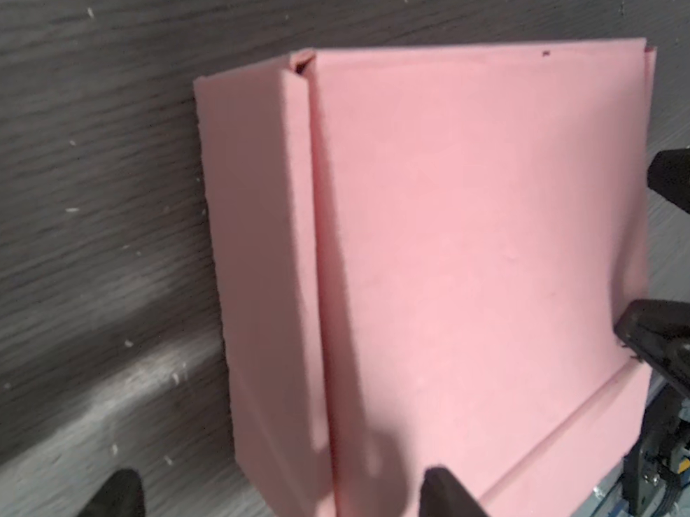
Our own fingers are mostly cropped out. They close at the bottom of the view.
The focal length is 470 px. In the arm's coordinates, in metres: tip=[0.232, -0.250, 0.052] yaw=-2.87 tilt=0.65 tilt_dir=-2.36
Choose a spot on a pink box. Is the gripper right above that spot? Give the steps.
Pink box: pixel (425, 187)
Where the gripper would land: (186, 407)
Offset right in the image ≈ 0.034 m
Offset up in the image ≈ 0.057 m
Image right, in the arm's axes = (cos(yaw), sin(yaw)) = (cos(-2.87), sin(-2.87)) = (-0.963, -0.268)
Image up, in the arm's axes = (-sin(yaw), cos(yaw)) = (0.268, -0.963)
Move = offset right × image right + offset up × image up = 0.034 × (-0.963, -0.268) + 0.057 × (0.268, -0.963) = (-0.017, -0.064) m
Goal = tip + move = (0.232, -0.250) + (-0.017, -0.064) = (0.215, -0.314) m
Distance to move = √((-0.017)² + (-0.064)²) = 0.066 m
Lined up (within 0.02 m)? 0.066 ≥ 0.02, so no
